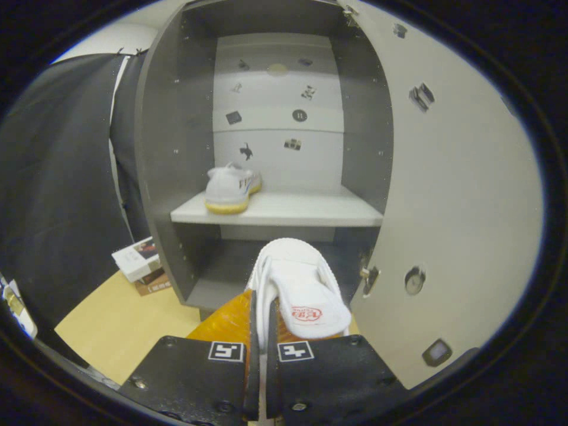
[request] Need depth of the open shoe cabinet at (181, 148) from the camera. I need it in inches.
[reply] 11.8
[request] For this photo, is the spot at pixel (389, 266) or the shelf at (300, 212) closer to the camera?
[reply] spot at pixel (389, 266)
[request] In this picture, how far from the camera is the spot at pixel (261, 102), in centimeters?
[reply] 42.7
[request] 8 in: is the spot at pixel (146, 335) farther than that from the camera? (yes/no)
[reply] Yes
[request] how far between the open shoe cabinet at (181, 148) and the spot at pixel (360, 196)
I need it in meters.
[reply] 0.371
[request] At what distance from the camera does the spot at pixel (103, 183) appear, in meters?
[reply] 0.606
